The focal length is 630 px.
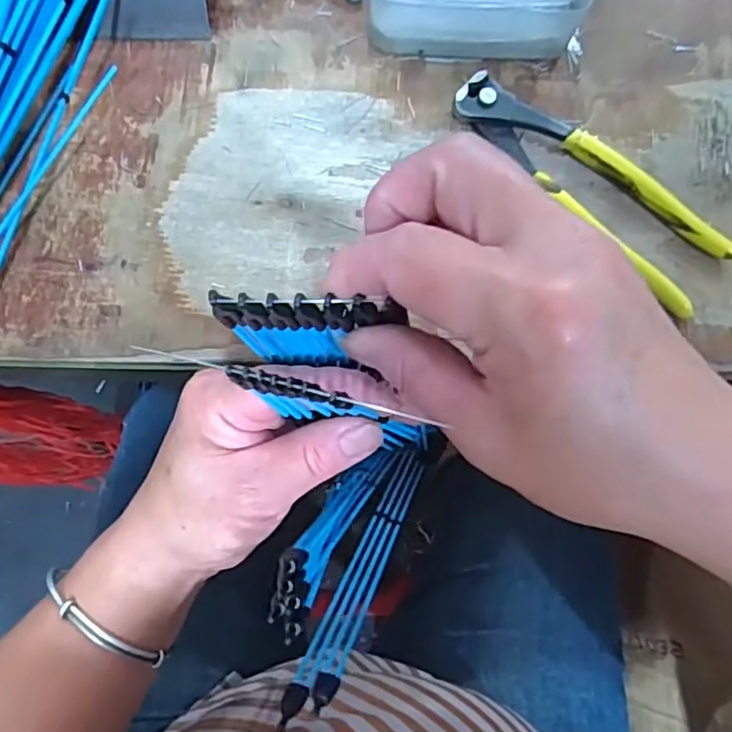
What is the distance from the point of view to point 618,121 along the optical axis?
1.183 feet

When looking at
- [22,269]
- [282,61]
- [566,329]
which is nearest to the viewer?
[566,329]

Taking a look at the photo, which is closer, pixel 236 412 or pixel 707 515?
pixel 707 515

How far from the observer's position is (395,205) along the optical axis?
0.171 meters

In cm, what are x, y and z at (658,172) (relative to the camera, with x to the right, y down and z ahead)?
(16.0, -10.7, 35.5)

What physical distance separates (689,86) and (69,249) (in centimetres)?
35.9

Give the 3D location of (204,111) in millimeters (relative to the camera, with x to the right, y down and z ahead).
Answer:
(-90, -142, 342)

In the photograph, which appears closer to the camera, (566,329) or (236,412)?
(566,329)

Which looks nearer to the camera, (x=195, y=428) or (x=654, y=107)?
(x=195, y=428)

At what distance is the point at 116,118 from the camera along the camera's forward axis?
33.7 cm

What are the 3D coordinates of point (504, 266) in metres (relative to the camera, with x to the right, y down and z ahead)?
(0.032, -0.023, 0.147)

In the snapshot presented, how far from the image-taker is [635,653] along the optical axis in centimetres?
55.3

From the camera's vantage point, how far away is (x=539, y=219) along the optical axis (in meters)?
0.155

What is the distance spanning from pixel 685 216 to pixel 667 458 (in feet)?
0.753

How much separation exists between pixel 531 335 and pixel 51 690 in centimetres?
22.9

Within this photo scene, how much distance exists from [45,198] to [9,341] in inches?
3.13

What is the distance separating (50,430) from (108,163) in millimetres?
314

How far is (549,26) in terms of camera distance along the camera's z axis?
35.0cm

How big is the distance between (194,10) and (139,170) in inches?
3.91

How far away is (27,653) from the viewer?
241 millimetres

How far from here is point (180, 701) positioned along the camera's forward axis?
397 mm

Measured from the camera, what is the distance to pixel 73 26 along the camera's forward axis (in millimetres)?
321

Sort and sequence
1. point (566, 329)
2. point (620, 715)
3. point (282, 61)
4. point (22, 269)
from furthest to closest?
point (620, 715)
point (282, 61)
point (22, 269)
point (566, 329)
